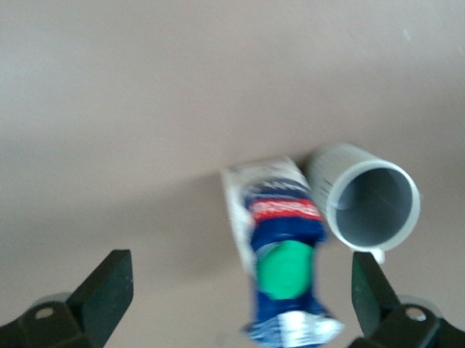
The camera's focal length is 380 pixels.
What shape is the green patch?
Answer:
Roughly round
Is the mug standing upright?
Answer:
No, it is lying on its side.
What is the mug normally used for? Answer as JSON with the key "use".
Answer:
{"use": "holding drinks"}
8.2 cm forward along the gripper axis — would that still leave it short of the spot located at (x=282, y=267)? Format: JSON
Answer:
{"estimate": false}
How far do I shift left or right to line up with the spot located at (x=282, y=267) (cm)? Format: JSON Count left as positive.
Answer:
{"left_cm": -2.0}
